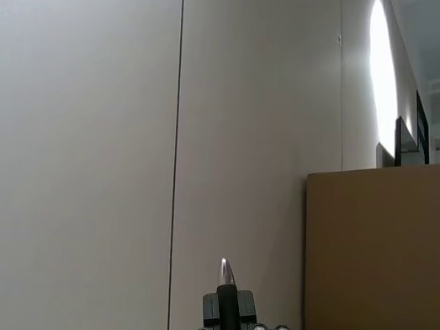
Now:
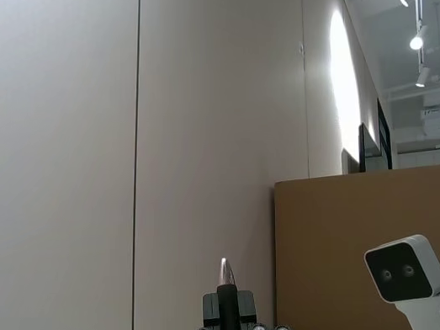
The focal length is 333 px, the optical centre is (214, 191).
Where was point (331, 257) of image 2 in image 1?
[362, 250]
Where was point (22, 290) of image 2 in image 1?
[74, 263]
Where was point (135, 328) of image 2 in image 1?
[171, 307]
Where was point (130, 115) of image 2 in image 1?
[172, 105]
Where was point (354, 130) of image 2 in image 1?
[391, 123]
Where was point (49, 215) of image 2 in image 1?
[98, 196]
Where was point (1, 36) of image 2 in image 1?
[61, 29]
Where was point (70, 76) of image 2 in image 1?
[119, 66]
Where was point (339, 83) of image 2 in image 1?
[377, 75]
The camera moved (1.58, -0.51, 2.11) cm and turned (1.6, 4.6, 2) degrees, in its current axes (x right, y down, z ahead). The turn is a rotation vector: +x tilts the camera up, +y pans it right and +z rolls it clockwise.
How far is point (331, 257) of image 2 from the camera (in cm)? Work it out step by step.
Match in image 1: (362, 250)
Lens distortion: small
With the camera's turn undone = (362, 250) rotated by (-1.6, -4.6, -2) degrees = (334, 253)
Disparity in y = 253 - 257 = -4 px, too small to triangulate
Depth ≈ 90.6 cm
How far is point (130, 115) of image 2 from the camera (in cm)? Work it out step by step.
Match in image 1: (172, 105)
Lens distortion: small
With the camera's turn undone = (172, 105) rotated by (-1.6, -4.6, -2) degrees = (142, 116)
Disparity in x = 142 - 130 = 12 px
Pixels from centre = 142 - 214 = -72 px
Depth = (focal length * move right - pixels from centre * move ahead) / disparity = (333 * 1.58 - (-72) * 2.11) / 12 = (526.14 - (-151.92)) / 12 = 678.06 / 12 = 56.5 cm
